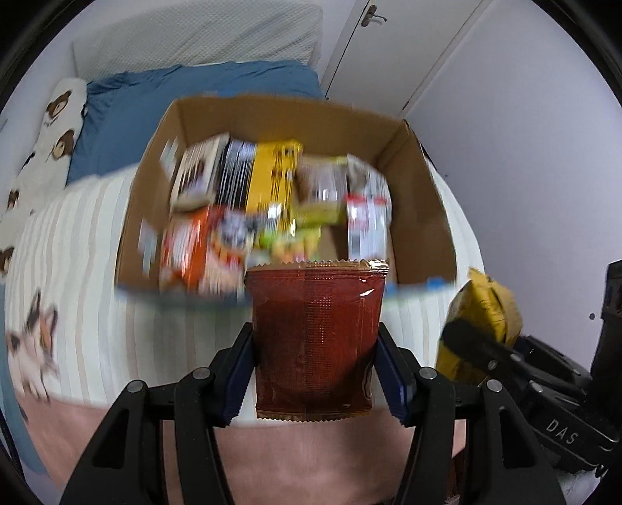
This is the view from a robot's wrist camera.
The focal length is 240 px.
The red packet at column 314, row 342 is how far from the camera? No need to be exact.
4 inches, roughly.
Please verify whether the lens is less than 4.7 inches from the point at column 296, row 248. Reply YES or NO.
NO
